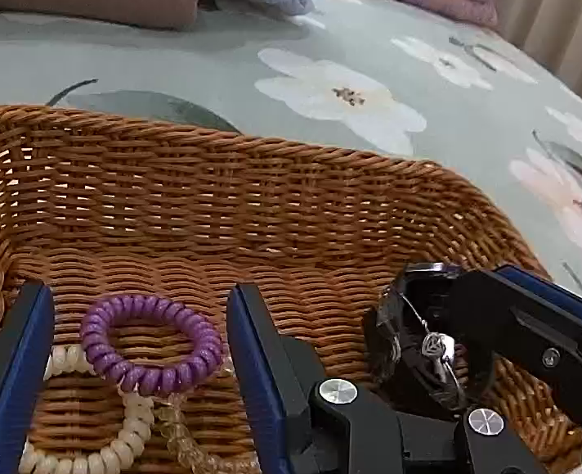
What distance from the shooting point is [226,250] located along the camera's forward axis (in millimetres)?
253

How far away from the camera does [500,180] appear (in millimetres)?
491

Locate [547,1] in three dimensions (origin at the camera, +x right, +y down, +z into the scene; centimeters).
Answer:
(107.6, -83.5, 165.6)

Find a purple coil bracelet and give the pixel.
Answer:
[152,343]

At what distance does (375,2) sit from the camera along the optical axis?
41.37 inches

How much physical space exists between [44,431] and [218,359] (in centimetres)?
6.6

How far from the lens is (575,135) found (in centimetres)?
78.8

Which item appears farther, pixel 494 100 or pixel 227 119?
pixel 494 100

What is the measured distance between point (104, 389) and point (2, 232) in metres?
0.087

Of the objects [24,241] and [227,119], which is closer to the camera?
[24,241]

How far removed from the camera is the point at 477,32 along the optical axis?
1261 mm

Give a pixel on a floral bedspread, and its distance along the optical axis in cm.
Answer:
(440, 63), 79.8 cm

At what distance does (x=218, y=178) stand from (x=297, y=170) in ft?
0.137

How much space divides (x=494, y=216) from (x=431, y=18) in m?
1.049

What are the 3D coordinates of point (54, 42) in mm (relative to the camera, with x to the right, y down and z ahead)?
(-211, -177, 398)

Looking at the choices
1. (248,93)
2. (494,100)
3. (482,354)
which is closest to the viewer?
(482,354)

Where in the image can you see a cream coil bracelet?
[96, 462]

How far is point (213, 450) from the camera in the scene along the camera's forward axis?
171 millimetres

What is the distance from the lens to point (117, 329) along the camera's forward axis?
0.187 meters

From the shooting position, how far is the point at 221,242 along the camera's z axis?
0.823 ft
